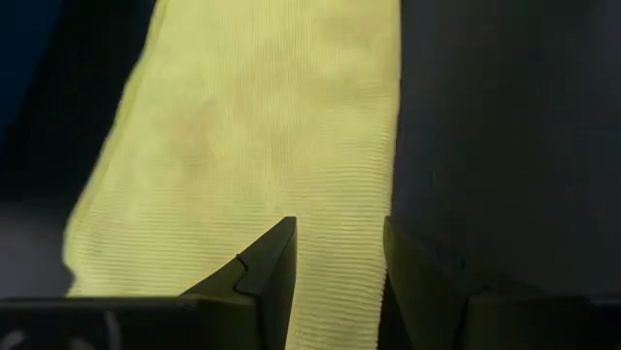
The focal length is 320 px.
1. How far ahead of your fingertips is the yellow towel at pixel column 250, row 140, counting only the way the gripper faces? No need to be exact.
approx. 0.06 m
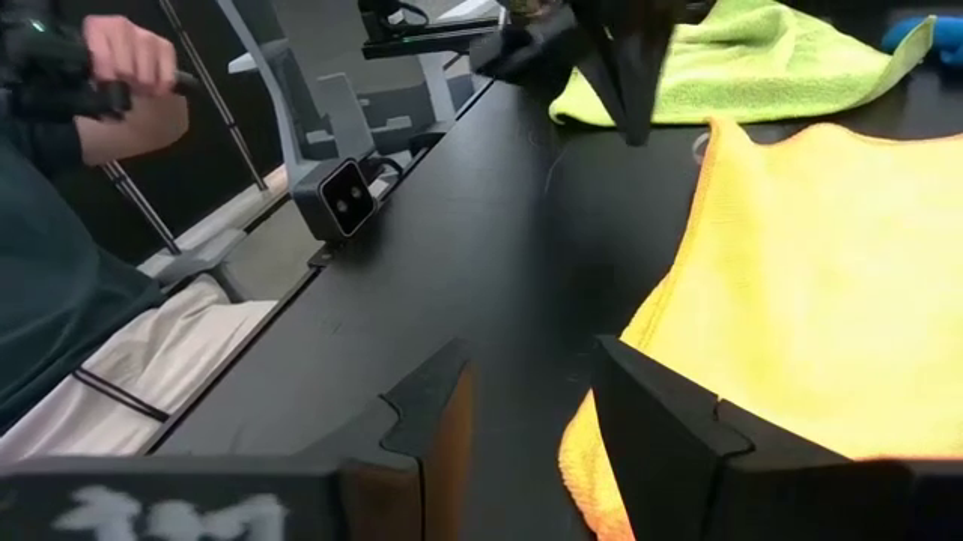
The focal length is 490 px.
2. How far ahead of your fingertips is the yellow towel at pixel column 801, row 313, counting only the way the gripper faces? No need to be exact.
approx. 0.10 m
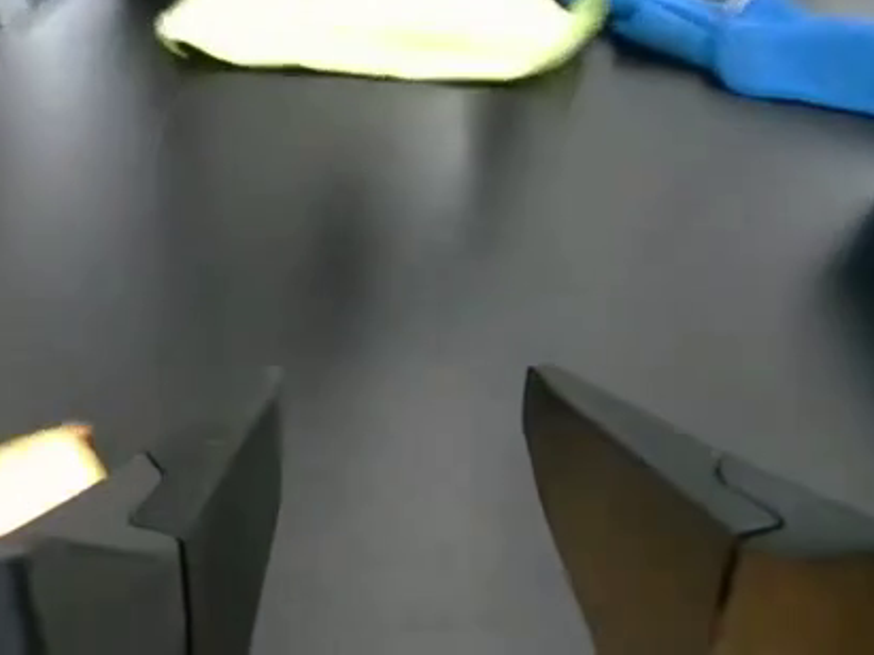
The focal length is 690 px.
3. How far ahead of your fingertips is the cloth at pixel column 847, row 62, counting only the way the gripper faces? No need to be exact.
approx. 0.31 m
